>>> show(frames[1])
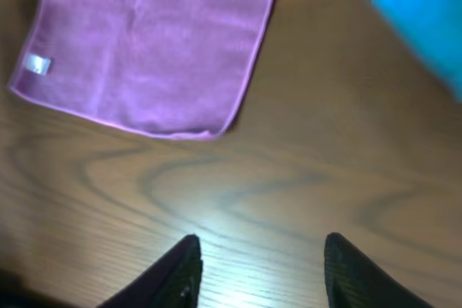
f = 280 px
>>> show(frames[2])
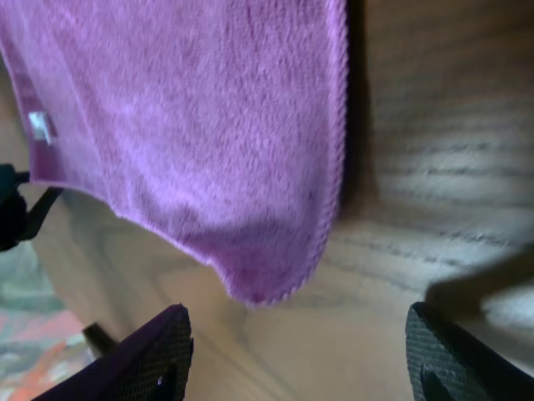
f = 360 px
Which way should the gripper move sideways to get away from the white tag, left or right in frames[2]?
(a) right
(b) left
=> (a) right
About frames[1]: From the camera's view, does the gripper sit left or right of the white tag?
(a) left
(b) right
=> (b) right
